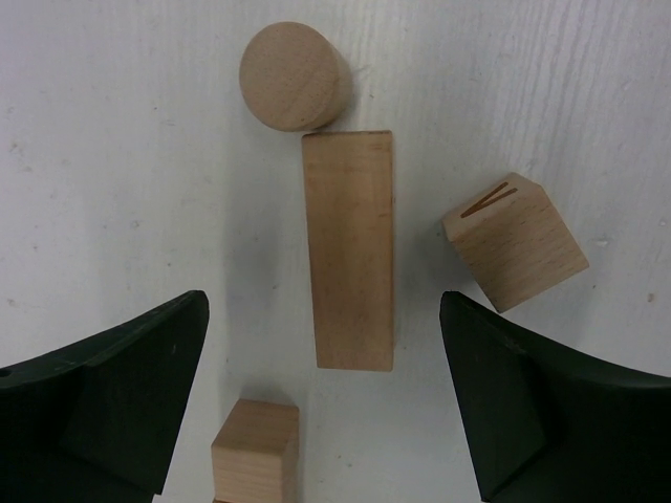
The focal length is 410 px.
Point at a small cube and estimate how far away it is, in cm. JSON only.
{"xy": [255, 449], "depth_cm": 16.1}
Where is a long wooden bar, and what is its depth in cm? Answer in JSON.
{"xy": [349, 249], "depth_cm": 15.1}
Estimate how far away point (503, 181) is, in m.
0.145
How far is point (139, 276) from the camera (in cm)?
17.9
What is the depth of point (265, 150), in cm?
15.9
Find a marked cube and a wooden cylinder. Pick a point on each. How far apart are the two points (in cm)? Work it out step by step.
Marked cube: at (514, 240), depth ~ 12.8 cm
Wooden cylinder: at (294, 75), depth ~ 12.0 cm
Gap in the image plane ~ 8.4 cm
Depth gap = 12.8 - 12.0 = 0.8 cm
Total distance = sqrt(gap in the image plane**2 + depth gap**2) = sqrt(8.4**2 + 0.8**2) = 8.4 cm
